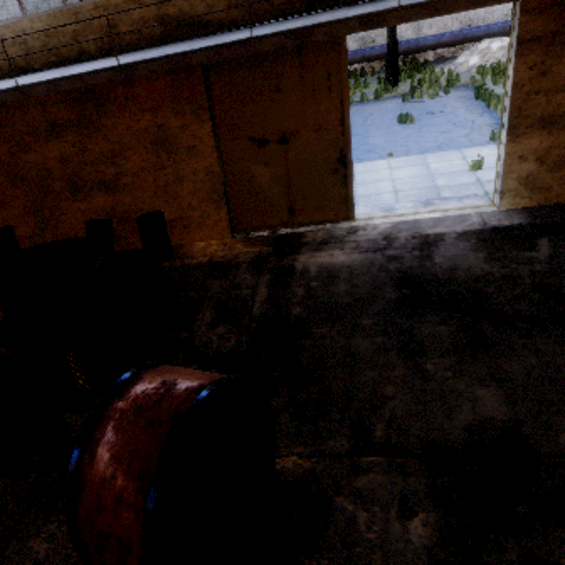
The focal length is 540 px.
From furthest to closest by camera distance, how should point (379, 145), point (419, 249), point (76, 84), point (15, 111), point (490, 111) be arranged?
point (490, 111) → point (379, 145) → point (15, 111) → point (419, 249) → point (76, 84)

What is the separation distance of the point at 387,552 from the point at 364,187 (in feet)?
39.0

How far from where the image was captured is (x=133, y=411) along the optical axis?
416cm

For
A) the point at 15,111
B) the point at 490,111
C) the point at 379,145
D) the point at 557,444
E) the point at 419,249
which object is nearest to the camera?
the point at 557,444

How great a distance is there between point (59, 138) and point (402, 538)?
10741 millimetres

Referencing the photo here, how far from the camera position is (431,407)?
22.4ft

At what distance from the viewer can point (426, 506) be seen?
17.9ft

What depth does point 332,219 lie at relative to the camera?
12638 millimetres

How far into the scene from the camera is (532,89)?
11.0 meters

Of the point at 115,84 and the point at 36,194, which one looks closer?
the point at 115,84

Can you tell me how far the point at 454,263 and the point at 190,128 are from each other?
591 centimetres

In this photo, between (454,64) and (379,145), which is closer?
(379,145)

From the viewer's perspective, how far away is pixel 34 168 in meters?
12.3

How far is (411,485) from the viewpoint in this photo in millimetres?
5740

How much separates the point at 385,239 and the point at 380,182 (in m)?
4.81

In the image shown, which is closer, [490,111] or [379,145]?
[379,145]

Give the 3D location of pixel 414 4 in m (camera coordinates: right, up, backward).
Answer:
(1.69, 3.66, -8.22)

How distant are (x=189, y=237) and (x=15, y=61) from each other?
5.05 meters

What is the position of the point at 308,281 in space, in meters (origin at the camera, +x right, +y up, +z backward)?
(0.43, -0.04, -10.27)

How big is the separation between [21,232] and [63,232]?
3.75ft

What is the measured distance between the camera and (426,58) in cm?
3216

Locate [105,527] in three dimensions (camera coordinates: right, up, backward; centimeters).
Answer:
(-139, -191, -385)

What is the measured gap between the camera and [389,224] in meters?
12.1
